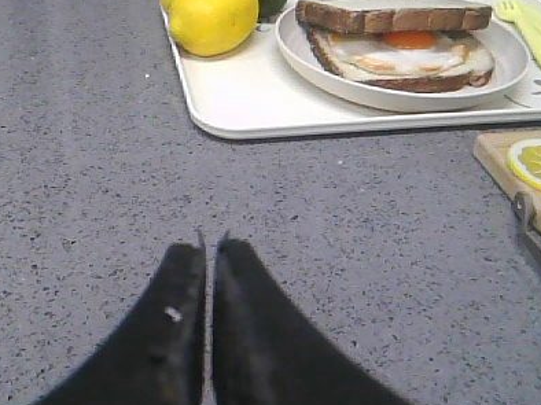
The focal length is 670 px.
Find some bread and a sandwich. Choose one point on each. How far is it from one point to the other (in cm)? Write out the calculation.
Bread: at (350, 14), depth ≈ 50.0 cm
Sandwich: at (400, 43), depth ≈ 52.7 cm
Difference in the image plane ≈ 4.8 cm
Depth difference = 52.7 - 50.0 = 2.7 cm
Distance = √(difference in the image plane² + depth difference²) = √(4.8² + 2.7²) = 5.5 cm
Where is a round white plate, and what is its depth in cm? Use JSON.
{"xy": [510, 52], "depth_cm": 55.0}
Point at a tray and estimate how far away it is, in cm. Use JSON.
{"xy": [243, 94], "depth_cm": 51.5}
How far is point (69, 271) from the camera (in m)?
0.35
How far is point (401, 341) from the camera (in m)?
0.32
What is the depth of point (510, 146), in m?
0.44
